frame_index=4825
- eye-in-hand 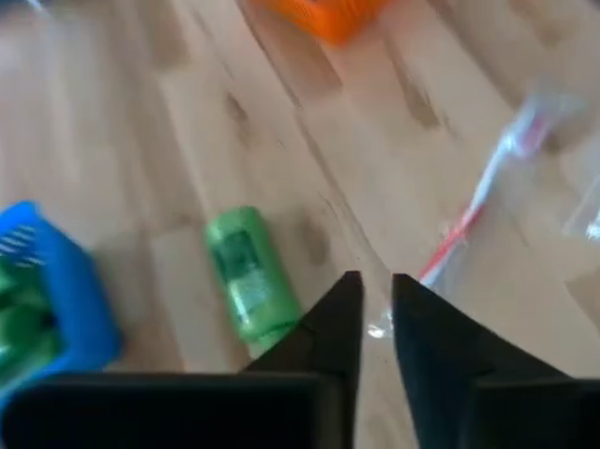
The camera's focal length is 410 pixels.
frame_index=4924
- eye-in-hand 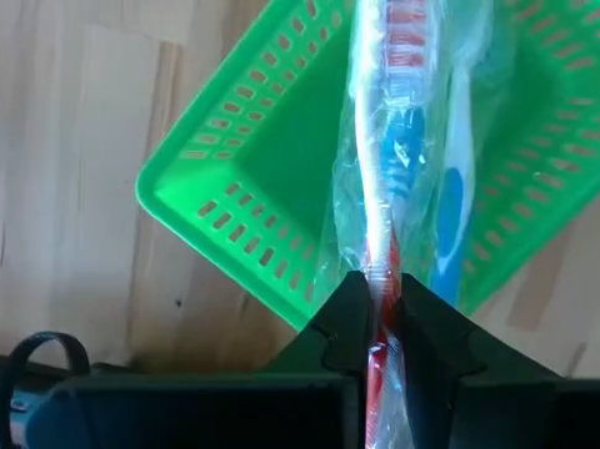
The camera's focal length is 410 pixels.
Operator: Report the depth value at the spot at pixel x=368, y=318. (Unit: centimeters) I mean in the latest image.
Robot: 7.8 cm
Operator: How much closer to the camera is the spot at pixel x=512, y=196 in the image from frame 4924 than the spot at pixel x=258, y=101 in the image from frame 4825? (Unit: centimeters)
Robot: 18.6 cm
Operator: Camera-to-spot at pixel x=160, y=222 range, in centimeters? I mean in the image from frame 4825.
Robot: 32.3 cm
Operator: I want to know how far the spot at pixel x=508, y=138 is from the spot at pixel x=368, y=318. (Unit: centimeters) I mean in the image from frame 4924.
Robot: 13.9 cm
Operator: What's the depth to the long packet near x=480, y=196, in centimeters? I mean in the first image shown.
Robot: 25.0 cm
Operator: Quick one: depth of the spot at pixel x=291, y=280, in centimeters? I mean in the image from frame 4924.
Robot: 16.0 cm
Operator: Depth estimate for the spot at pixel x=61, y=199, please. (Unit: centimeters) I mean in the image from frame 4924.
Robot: 20.6 cm
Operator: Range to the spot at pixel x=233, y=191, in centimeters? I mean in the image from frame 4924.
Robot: 18.0 cm
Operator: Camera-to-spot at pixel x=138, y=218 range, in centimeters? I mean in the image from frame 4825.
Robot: 33.1 cm
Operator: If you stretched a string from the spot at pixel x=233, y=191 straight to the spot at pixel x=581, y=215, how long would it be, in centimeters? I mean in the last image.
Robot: 16.9 cm
